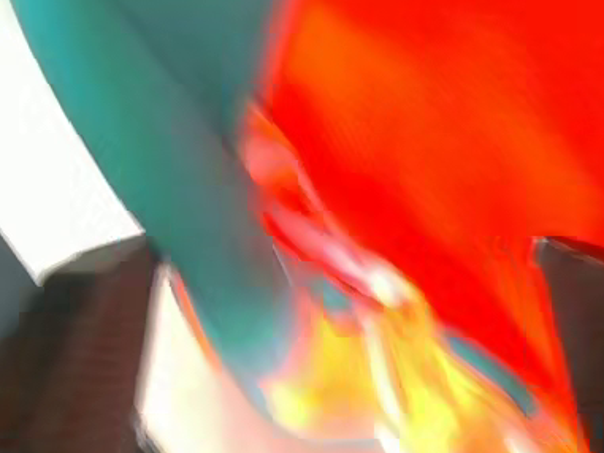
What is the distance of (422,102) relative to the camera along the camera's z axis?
0.576ft

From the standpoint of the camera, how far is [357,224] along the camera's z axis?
174 millimetres

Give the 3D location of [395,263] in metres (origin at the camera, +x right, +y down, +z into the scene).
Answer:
(0.025, 0.010, 0.167)

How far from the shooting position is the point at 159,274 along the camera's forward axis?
89 millimetres

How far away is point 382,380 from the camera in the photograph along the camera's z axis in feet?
0.531

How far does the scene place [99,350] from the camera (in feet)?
0.245

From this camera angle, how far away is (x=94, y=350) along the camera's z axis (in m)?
0.073

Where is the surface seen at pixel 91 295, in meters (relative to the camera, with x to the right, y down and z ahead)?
(-0.025, 0.008, 0.075)

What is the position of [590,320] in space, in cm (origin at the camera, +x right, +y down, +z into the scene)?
(4.0, 1.3, 8.6)

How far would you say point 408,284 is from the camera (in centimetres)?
16.3

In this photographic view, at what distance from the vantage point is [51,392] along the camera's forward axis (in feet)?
0.209

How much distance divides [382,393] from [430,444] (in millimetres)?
18

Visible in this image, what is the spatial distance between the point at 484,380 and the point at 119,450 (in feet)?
0.332

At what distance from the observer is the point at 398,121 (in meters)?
0.178
